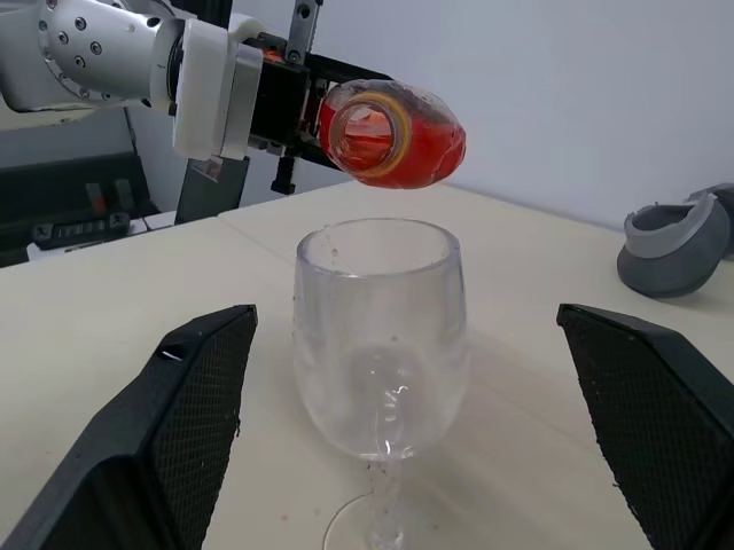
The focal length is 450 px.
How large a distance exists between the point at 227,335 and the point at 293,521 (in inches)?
8.59

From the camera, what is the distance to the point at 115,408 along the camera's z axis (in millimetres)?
62

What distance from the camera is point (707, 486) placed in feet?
0.199

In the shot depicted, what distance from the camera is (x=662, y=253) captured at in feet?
1.470

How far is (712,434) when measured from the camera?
2.36 inches

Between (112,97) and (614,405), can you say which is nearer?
(614,405)

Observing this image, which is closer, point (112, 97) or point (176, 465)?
point (176, 465)

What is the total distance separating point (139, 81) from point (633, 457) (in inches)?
9.98

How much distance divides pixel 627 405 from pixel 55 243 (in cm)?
122.2

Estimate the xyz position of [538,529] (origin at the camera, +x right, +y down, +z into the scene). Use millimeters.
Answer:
(100, 145, 256)

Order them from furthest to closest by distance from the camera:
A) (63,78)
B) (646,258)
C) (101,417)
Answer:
(646,258) → (63,78) → (101,417)

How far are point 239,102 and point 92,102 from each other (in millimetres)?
102

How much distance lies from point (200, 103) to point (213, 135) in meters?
0.015

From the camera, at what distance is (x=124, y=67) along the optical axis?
0.223m

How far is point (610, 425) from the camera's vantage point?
0.084 m

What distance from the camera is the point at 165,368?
0.225ft

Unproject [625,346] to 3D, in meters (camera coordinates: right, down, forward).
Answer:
(0.045, 0.012, 0.077)

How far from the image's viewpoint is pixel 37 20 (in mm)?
222

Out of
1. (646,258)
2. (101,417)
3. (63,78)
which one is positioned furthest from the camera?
(646,258)

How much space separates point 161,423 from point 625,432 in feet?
0.251

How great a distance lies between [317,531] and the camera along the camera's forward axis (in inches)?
10.00

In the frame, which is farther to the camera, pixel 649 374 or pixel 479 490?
pixel 479 490

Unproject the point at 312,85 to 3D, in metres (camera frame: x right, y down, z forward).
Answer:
(-0.024, -0.093, 0.219)
